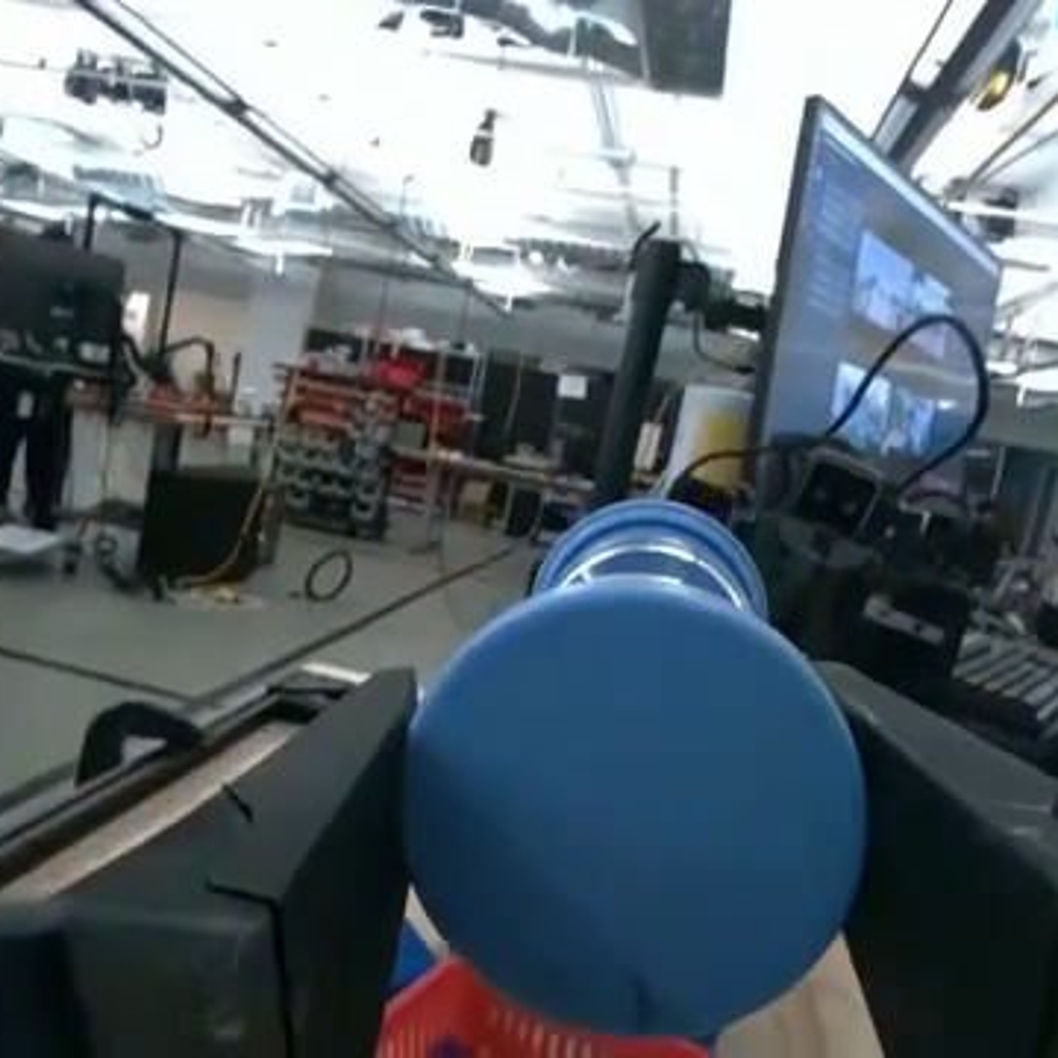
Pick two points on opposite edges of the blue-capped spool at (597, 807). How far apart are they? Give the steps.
Physical size ≈ 4.1 cm
Opposite edges: (427, 909), (818, 676)
Size in the image = √((818 − 427)² + (909 − 676)²) = 455 px
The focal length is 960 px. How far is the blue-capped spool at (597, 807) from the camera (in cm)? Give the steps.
Distance = focal length × physical size / size in the image = 960 × 4.1 / 455 = 8.7 cm
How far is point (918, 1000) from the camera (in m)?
0.078
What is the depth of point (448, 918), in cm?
8.6
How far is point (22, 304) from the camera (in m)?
3.763
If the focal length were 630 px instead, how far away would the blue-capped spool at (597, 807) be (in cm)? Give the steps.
Distance = focal length × physical size / size in the image = 630 × 4.1 / 455 = 5.7 cm
